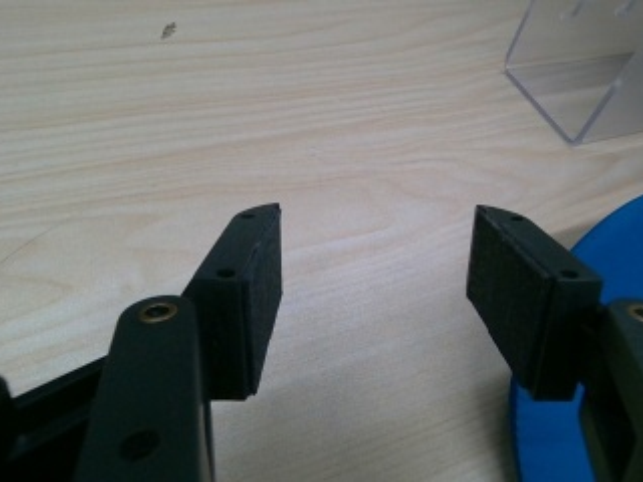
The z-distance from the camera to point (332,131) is 19.9cm.
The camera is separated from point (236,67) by 22.0cm.
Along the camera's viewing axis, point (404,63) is 23.4cm out.
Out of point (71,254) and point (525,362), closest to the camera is point (525,362).
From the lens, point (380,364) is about 13.8cm away.
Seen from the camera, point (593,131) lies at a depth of 19.8cm.
